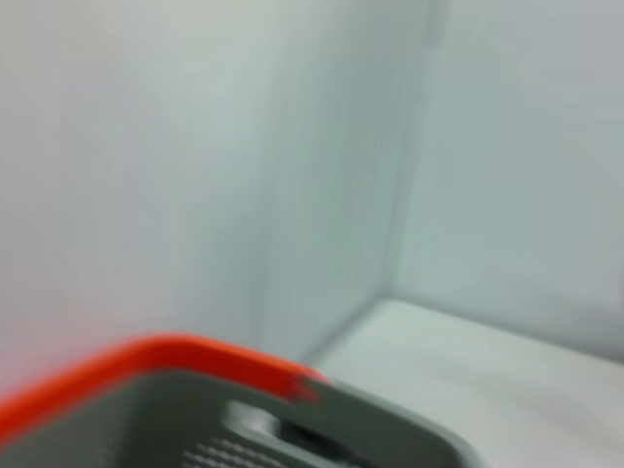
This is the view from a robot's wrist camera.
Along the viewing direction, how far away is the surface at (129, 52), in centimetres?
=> ~38 cm
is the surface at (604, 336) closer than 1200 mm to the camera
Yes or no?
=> Yes
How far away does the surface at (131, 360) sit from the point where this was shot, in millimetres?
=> ~407 mm
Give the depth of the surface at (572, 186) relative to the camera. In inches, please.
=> ~30 in
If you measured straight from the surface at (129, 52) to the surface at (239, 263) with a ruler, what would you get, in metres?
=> ~0.25 m
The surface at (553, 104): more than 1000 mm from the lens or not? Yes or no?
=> No
